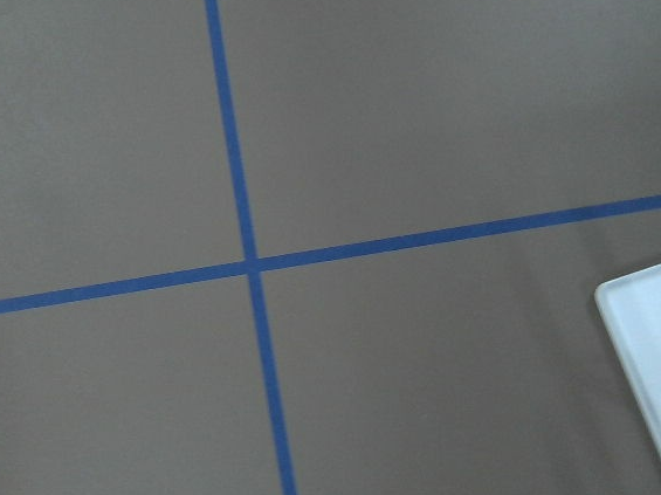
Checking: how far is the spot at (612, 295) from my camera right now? 14.2 inches
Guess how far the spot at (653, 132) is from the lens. 14.7 inches
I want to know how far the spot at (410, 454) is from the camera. 13.7 inches
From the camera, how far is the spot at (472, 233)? 14.2 inches
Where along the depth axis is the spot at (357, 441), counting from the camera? 13.6 inches
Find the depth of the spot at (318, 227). 13.9 inches
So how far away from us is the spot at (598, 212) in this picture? 14.4 inches
